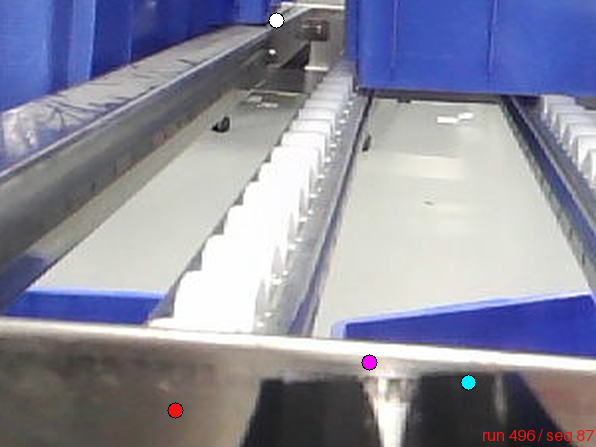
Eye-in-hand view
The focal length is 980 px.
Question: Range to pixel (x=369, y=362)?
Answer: 18.2 cm.

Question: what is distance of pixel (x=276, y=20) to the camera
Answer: 108.0 cm.

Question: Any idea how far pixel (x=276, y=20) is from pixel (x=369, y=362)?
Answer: 93.3 cm.

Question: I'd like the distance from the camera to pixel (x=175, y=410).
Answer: 19.0 cm.

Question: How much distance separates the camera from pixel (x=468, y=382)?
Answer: 10.8 cm.

